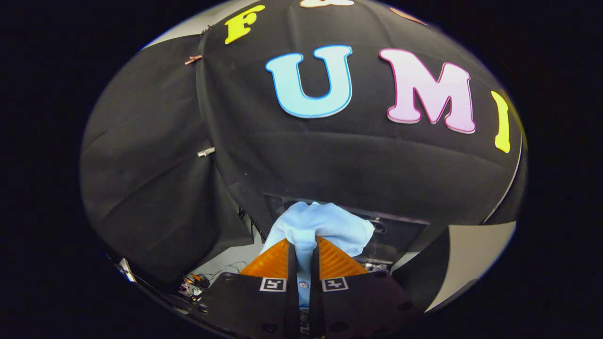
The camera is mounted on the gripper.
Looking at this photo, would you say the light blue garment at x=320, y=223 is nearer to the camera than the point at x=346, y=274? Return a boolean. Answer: false
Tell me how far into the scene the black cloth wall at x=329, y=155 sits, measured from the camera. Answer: 22.9 inches
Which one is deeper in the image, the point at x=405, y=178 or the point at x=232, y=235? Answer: the point at x=232, y=235
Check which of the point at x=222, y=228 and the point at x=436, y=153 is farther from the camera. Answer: the point at x=222, y=228
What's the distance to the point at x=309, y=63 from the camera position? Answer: 15.7 inches
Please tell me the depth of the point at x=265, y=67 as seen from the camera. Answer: 17.9 inches
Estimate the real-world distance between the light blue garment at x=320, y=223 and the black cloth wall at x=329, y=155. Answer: 18.4 inches
